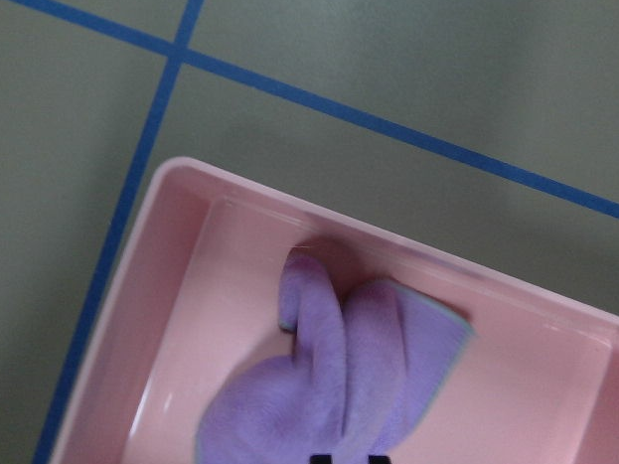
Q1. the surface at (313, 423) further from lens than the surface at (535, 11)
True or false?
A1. false

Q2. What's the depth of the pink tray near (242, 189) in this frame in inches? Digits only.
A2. 9.1

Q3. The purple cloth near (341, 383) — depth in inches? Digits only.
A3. 10.1

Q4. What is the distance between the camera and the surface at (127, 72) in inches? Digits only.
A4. 12.3

